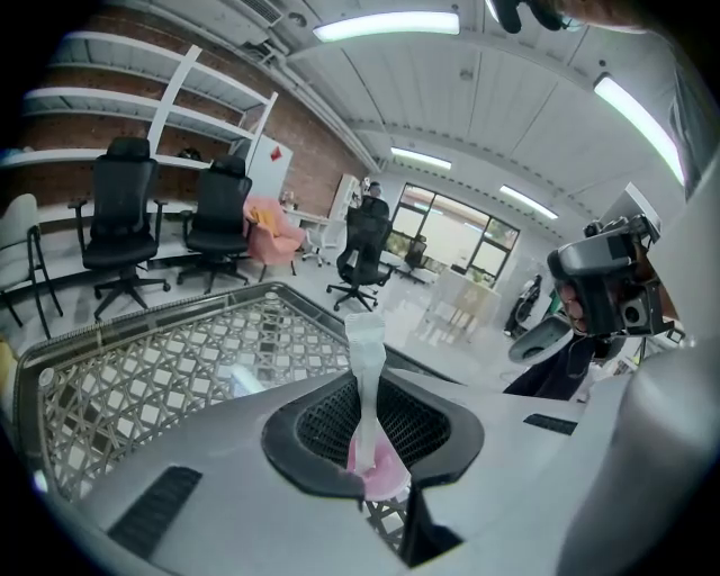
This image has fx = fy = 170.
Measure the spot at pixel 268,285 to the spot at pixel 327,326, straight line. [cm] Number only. 20.3
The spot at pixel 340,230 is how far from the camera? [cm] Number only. 308.3
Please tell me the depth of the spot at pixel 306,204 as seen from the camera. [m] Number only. 3.060
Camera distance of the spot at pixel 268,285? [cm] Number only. 42.9
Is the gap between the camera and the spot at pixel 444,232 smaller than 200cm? no
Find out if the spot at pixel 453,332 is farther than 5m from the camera no
